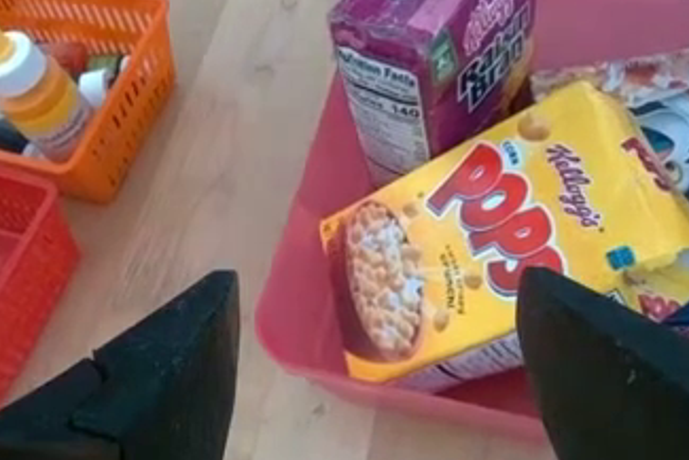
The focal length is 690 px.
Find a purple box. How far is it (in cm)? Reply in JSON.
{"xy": [429, 24], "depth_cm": 22.4}
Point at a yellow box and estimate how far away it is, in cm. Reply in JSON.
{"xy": [548, 196], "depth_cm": 23.1}
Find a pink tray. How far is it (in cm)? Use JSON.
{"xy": [594, 24], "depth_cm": 30.3}
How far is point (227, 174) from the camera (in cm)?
36.1
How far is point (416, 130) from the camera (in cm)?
25.4
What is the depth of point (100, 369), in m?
0.071
